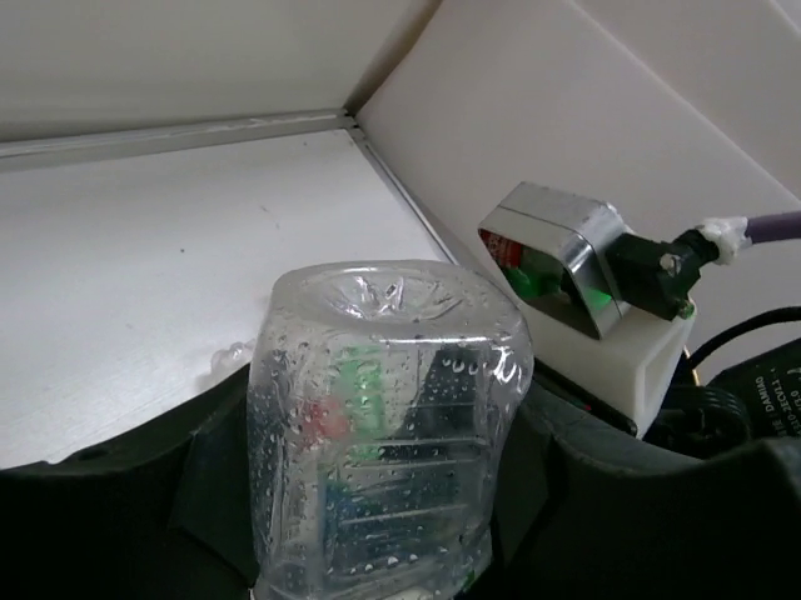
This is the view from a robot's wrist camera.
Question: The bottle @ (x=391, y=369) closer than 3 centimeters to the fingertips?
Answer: No.

